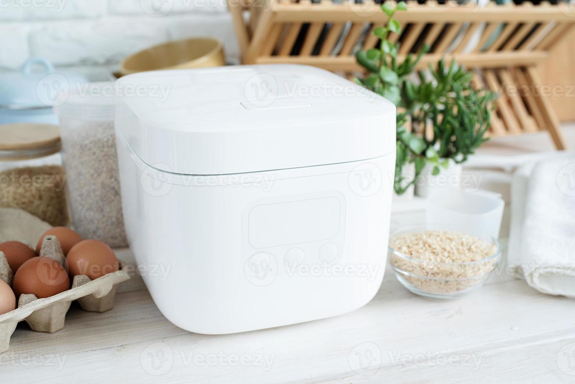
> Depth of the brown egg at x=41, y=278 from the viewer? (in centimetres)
approximately 72 cm
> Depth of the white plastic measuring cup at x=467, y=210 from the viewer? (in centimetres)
approximately 91 cm
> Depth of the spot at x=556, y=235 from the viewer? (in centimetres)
approximately 84 cm
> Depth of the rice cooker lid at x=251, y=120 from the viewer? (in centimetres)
approximately 67 cm
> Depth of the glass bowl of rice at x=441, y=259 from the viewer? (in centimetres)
approximately 78 cm
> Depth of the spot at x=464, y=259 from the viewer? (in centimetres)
approximately 78 cm
